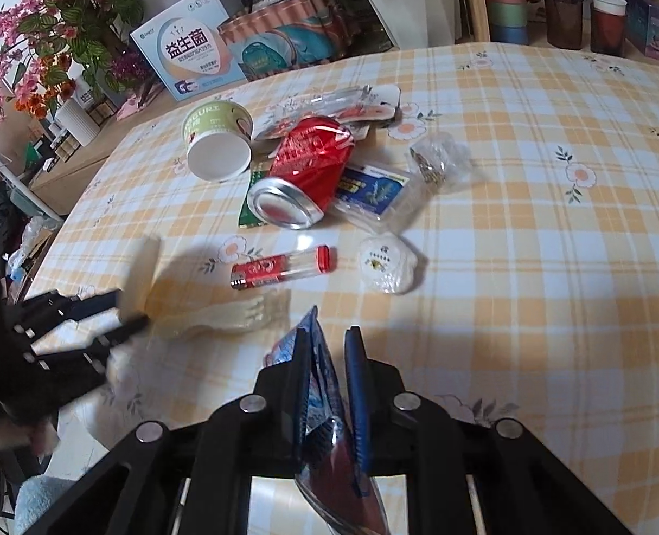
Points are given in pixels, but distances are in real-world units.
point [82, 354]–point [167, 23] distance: 699 millimeters
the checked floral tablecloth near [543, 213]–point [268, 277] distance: 221 millimeters
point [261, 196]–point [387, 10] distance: 403 millimeters
